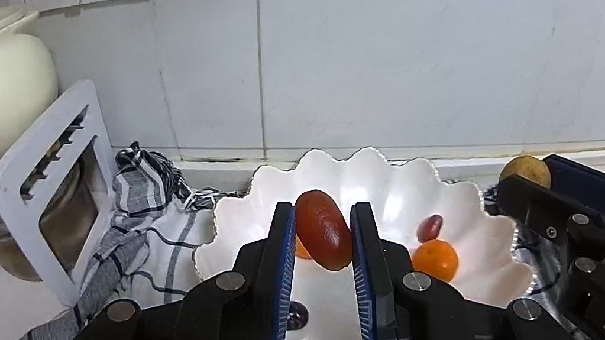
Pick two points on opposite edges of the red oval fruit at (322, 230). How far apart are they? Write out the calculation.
Real span ~ 2.9 cm
Endpoints: (301, 194), (344, 267)
Span in the image = sqrt((344 - 301)**2 + (267 - 194)**2) = 85 px
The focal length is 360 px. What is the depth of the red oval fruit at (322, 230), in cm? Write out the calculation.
Depth = focal length * real span / span in the image = 360 * 2.9 / 85 = 12.3 cm
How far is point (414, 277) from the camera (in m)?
0.079
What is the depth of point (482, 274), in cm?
30.0
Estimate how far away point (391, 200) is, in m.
0.393
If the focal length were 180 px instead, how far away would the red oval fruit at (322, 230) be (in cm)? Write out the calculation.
Depth = focal length * real span / span in the image = 180 * 2.9 / 85 = 6.1 cm
